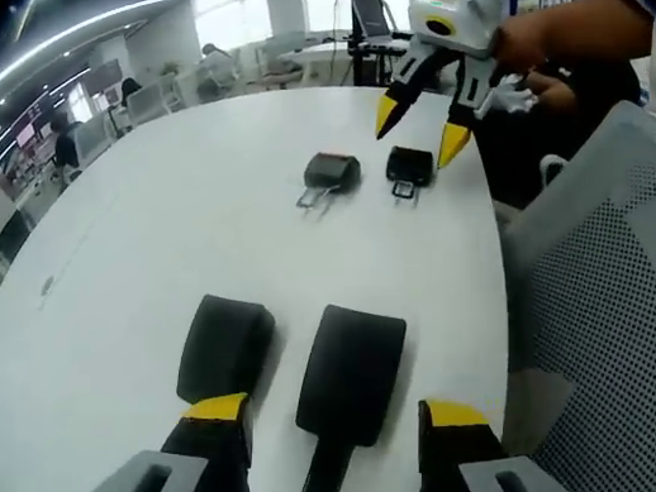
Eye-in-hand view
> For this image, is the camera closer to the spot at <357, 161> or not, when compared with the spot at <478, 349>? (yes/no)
No
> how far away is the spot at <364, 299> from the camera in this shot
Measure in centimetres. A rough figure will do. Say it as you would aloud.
Nineteen centimetres
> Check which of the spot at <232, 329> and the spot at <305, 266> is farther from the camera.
The spot at <305, 266>
